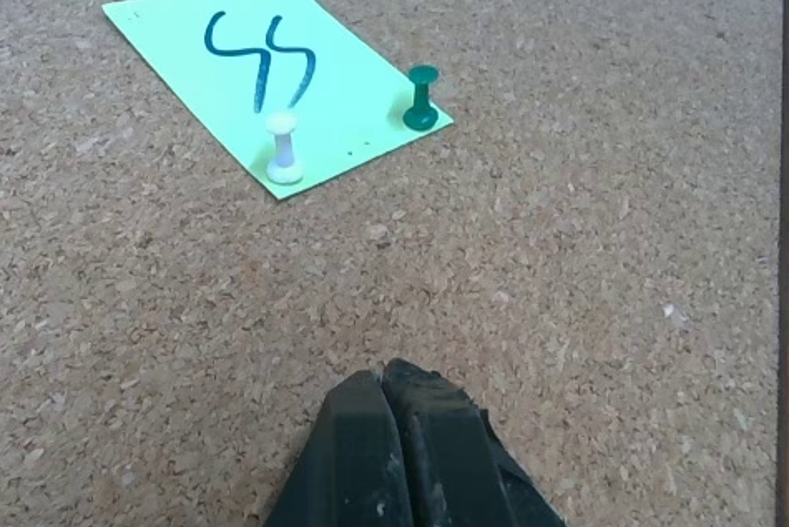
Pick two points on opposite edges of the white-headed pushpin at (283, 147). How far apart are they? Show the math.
Real size: about 1.4 cm
Edge pixels: (282, 111), (285, 183)
Size in the image = sqrt((285 - 282)^2 + (183 - 111)^2) = 72 px
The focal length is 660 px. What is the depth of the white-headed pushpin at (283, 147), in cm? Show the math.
Depth = focal length * real size / size in the image = 660 * 1.4 / 72 = 12.8 cm
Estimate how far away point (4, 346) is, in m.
0.103
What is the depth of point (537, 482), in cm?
10.1
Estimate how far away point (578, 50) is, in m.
0.177
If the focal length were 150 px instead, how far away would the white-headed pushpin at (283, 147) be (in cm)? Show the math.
Depth = focal length * real size / size in the image = 150 * 1.4 / 72 = 2.9 cm
